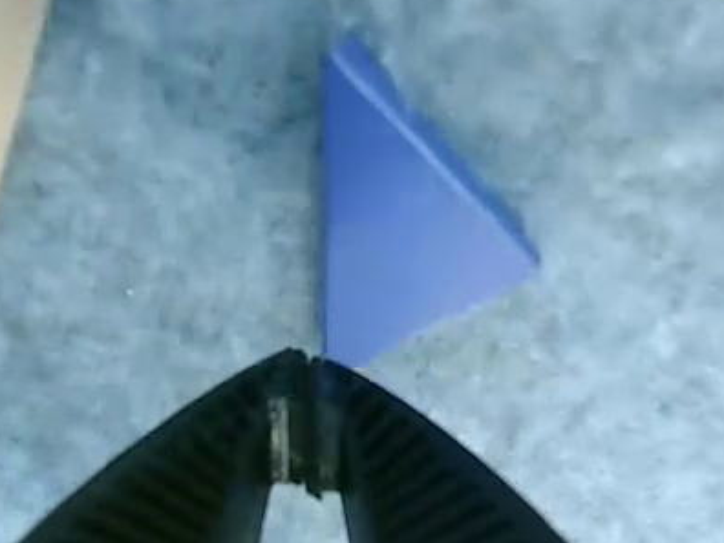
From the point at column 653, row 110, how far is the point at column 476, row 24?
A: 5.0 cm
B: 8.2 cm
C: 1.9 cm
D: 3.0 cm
D
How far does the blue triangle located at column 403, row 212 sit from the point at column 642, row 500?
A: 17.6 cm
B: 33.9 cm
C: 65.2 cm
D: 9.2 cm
D
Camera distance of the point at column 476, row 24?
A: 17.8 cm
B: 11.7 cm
B
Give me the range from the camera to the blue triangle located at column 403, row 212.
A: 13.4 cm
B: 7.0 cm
A
